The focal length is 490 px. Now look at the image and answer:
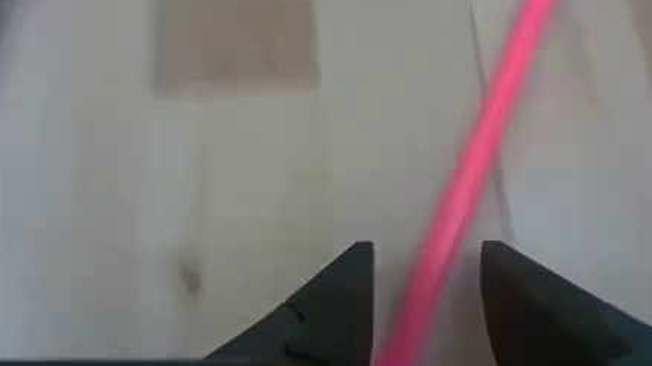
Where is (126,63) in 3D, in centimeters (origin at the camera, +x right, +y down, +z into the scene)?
(-5.5, -3.3, 14.1)

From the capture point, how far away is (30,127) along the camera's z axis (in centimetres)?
13.9

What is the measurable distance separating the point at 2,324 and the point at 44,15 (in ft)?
0.283

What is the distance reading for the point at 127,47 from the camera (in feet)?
0.469

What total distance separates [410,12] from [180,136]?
71 mm

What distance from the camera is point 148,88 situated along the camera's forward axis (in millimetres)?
138

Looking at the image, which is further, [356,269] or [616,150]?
[616,150]

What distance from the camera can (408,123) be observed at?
0.411 ft

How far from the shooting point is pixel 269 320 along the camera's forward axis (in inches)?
2.78

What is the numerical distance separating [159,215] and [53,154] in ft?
0.114

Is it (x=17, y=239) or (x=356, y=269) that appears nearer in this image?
(x=356, y=269)

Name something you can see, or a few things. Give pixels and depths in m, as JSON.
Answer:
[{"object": "pink pencil", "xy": [479, 145], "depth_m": 0.121}]

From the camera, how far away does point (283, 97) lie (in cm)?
13.2

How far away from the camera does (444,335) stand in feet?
0.359

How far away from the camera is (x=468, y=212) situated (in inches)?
4.59

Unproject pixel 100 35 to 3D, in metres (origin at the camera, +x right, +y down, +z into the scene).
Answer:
(-0.063, -0.042, 0.145)

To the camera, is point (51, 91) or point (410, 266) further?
point (51, 91)

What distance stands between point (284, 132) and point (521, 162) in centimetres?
6.1
